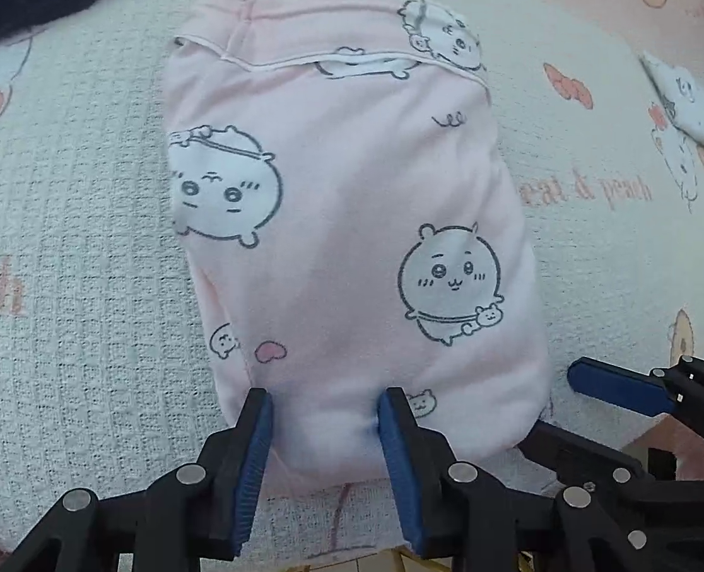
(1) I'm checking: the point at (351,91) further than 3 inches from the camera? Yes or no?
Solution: Yes
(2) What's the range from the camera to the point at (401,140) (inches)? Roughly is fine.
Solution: 5
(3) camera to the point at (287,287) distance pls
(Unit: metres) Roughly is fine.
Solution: 0.11
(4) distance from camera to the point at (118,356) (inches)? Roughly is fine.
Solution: 5
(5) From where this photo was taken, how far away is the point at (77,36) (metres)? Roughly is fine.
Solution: 0.14
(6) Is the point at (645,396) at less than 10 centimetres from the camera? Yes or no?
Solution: No
